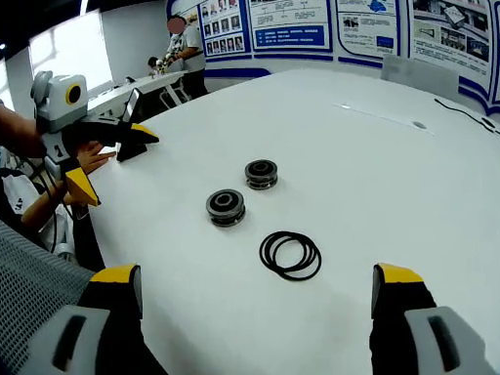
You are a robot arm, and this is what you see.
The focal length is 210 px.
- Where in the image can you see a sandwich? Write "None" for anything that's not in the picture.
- None
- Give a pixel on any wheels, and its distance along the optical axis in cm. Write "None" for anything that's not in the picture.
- [226, 208], 20.8 cm
